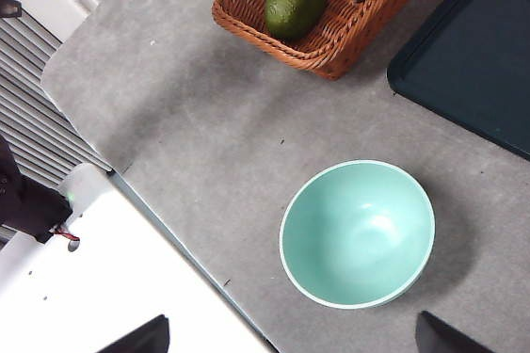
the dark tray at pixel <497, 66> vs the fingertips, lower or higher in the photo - higher
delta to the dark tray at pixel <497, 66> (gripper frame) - right 18.2 centimeters, up 6.6 centimeters, forward 30.1 centimeters
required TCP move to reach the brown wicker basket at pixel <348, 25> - right 5.1 centimeters, up 10.1 centimeters, forward 32.3 centimeters
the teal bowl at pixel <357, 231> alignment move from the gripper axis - right 5.6 centimeters, down 6.8 centimeters
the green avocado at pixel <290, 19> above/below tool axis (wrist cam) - up 11.1 centimeters
